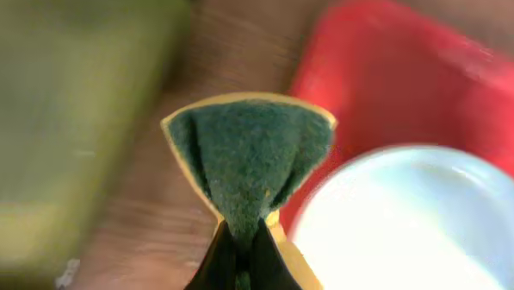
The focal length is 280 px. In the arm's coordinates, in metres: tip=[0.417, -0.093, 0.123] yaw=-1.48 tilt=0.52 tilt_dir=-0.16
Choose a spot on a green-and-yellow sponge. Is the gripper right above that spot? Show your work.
Green-and-yellow sponge: at (250, 152)
Spot straight below the gripper: (222, 185)
Error right in the picture ≈ 0.001 m
Error up in the picture ≈ 0.028 m
Picture right, in the arm's axes = (cos(yaw), sin(yaw)) = (cos(-1.48), sin(-1.48)) = (0.091, -0.996)
Picture up, in the arm's axes = (-sin(yaw), cos(yaw)) = (0.996, 0.091)
Move = error right × picture right + error up × picture up = 0.001 × (0.091, -0.996) + 0.028 × (0.996, 0.091) = (0.028, 0.002) m
Goal = tip + move = (0.417, -0.093) + (0.028, 0.002) = (0.445, -0.091) m
Distance to move = √(0.028² + 0.002²) = 0.028 m
Lined up (within 0.02 m)? 0.028 ≥ 0.02, so no
